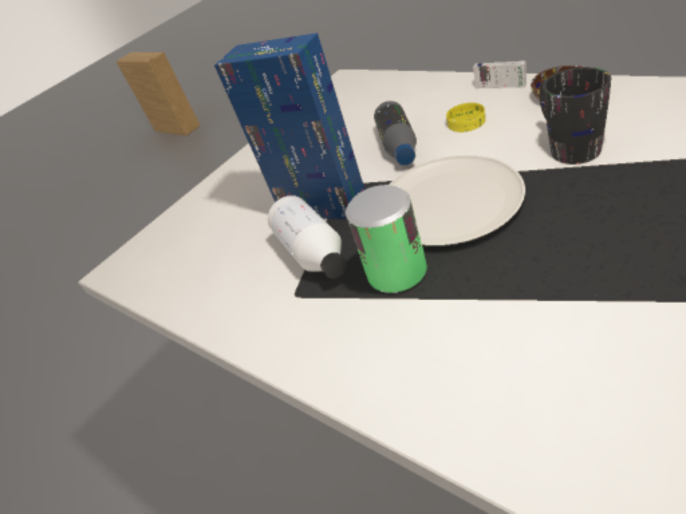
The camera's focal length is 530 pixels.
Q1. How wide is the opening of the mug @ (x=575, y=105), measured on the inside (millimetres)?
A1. 72

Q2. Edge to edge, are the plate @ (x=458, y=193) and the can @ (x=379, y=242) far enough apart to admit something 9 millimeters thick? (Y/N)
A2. N

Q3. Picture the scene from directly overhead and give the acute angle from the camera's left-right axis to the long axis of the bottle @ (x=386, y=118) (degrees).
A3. 84

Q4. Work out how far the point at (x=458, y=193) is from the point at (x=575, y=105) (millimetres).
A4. 180

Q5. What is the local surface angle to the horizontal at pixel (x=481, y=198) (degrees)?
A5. 0

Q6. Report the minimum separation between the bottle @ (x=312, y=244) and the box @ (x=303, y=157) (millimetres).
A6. 9

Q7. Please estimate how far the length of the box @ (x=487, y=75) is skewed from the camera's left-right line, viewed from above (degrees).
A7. 29

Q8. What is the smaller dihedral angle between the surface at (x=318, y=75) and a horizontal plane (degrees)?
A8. 90

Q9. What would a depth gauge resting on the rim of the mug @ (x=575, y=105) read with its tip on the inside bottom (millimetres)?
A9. 96

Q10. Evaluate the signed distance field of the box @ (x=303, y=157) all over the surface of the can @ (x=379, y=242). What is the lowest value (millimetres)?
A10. 103

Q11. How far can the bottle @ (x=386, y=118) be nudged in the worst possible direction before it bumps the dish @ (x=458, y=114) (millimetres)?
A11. 60

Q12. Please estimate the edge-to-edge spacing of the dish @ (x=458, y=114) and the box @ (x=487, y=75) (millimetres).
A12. 83

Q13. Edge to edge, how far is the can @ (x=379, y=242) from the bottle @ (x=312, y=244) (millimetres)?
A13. 20

